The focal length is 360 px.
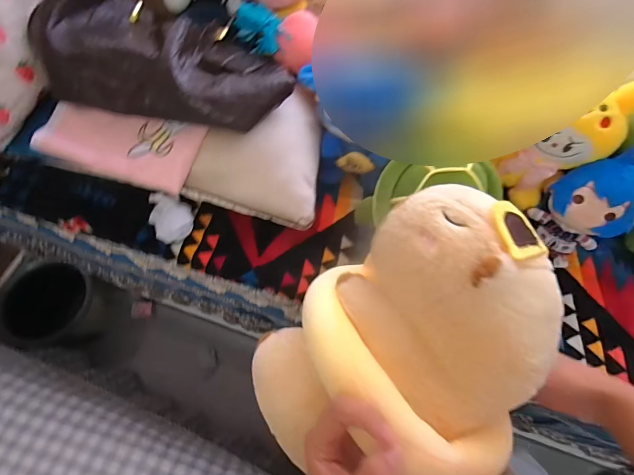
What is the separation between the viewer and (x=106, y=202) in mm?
586

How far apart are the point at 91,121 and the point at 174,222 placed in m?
0.20

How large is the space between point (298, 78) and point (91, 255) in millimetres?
539

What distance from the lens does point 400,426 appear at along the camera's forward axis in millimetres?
249

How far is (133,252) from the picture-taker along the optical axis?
601 millimetres

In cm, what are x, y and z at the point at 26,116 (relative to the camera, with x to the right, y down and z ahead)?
(-45.6, -19.0, 50.8)

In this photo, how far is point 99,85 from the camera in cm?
48.6

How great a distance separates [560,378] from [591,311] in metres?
0.30

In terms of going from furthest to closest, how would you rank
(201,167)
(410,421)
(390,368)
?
1. (201,167)
2. (390,368)
3. (410,421)

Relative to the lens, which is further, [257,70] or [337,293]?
[257,70]

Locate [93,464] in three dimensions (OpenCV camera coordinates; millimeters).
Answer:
(-425, 427, 671)

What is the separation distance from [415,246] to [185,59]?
0.44 m

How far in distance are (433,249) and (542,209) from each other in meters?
0.44

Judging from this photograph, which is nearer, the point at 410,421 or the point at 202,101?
the point at 410,421

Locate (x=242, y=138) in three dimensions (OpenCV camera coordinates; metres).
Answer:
(-0.116, -0.153, 0.531)

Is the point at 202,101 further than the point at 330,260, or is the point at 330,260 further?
the point at 330,260

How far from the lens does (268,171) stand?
1.794 feet

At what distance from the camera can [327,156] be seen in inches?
23.90

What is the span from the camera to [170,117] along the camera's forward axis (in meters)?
0.51

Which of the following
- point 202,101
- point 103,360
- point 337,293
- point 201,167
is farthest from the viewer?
point 103,360

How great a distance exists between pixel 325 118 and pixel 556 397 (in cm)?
45.3

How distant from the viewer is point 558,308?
288 millimetres

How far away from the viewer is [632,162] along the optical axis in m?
0.53
